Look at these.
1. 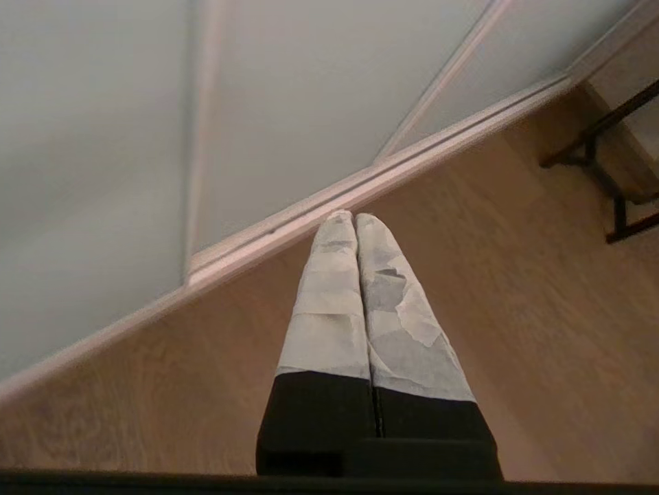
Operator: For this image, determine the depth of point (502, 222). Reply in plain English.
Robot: The range from the camera to point (502, 222) is 1226 millimeters.
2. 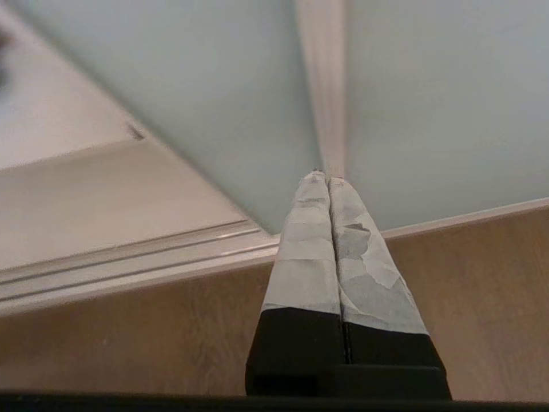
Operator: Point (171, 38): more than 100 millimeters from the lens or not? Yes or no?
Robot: yes
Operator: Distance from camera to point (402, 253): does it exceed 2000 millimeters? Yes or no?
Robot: no
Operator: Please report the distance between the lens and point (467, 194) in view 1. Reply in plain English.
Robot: Looking through the camera, point (467, 194) in view 1 is about 1227 millimeters away.
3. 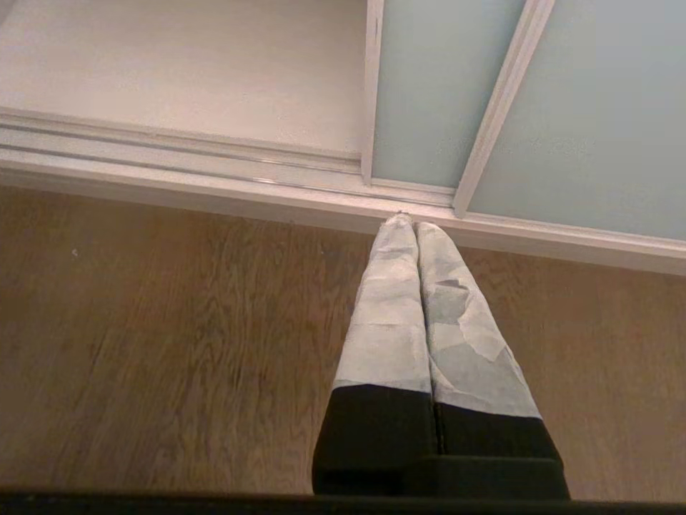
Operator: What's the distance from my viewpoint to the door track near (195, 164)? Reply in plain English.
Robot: The door track near (195, 164) lies at roughly 772 millimeters from the camera.
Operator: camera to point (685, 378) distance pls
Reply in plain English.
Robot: In camera coordinates, point (685, 378) has a depth of 690 millimeters.
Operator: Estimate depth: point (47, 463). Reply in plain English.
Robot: In camera coordinates, point (47, 463) has a depth of 645 millimeters.
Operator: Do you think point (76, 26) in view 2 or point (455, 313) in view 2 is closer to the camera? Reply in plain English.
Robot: Point (76, 26) in view 2 and point (455, 313) in view 2 differ in depth, and the closer of them is point (76, 26) in view 2.
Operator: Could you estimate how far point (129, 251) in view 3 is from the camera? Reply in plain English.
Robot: The distance from the camera to point (129, 251) in view 3 is 784 millimeters.
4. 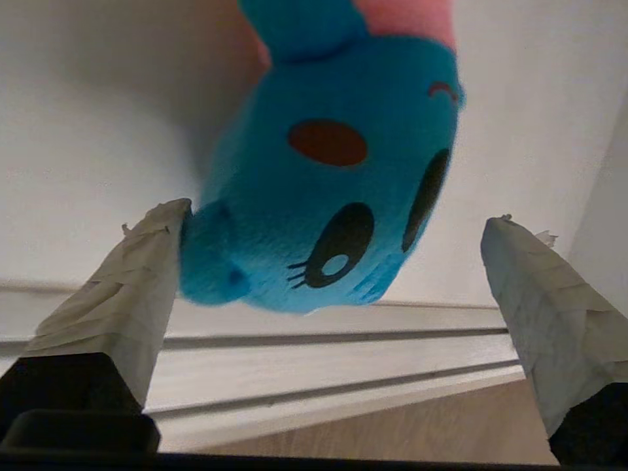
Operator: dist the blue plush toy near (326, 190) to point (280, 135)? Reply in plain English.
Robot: The segment joining the blue plush toy near (326, 190) and point (280, 135) has a length of 22 millimeters.
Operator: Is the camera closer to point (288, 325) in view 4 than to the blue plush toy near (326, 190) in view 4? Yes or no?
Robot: no
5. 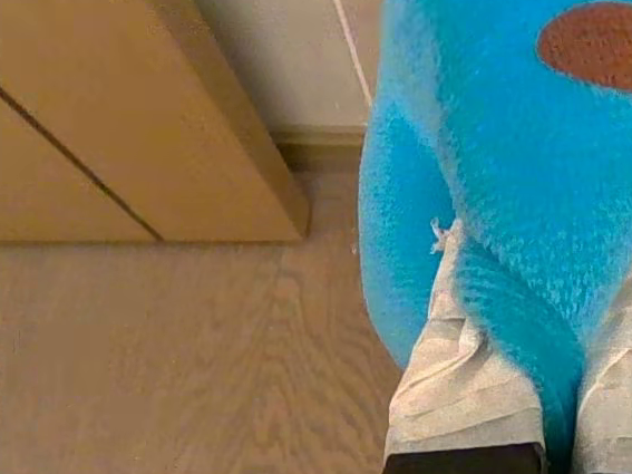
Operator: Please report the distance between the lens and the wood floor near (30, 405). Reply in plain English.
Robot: The distance from the camera to the wood floor near (30, 405) comes out to 804 millimeters.
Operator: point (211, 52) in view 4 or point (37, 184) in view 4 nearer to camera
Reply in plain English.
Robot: Of point (211, 52) in view 4 and point (37, 184) in view 4, the camera is closer to point (37, 184) in view 4.
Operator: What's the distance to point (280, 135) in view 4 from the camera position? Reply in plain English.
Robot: The photo places point (280, 135) in view 4 at a depth of 131 millimeters.
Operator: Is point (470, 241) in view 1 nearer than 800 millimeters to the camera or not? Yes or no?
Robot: no
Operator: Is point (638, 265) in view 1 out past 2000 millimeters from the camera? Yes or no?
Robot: no
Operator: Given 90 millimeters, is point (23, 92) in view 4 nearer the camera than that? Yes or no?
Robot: no
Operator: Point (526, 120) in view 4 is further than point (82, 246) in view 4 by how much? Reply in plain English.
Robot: Depth-wise, point (526, 120) in view 4 exceeds point (82, 246) in view 4 by 203 millimeters.
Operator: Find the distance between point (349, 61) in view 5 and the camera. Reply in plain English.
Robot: Looking through the camera, point (349, 61) in view 5 is about 678 millimeters away.
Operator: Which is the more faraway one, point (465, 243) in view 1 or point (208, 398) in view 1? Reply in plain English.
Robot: Seen from the camera, of point (465, 243) in view 1 and point (208, 398) in view 1 the further one is point (465, 243) in view 1.
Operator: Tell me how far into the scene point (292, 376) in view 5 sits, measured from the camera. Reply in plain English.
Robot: Point (292, 376) in view 5 has a depth from the camera of 742 millimeters.
